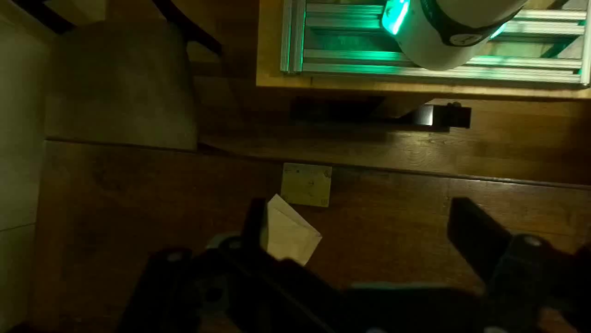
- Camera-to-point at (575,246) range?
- I'd say 485 millimeters.
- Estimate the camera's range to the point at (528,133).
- 1152 millimeters or so.
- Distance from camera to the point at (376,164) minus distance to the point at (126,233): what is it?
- Roughly 629 millimeters.
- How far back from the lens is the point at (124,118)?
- Roughly 865 millimeters from the viewpoint.
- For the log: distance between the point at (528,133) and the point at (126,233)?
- Close to 1241 millimeters.
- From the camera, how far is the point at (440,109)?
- 1057 millimeters, roughly.
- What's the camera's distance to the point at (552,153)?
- Its depth is about 1146 millimeters.
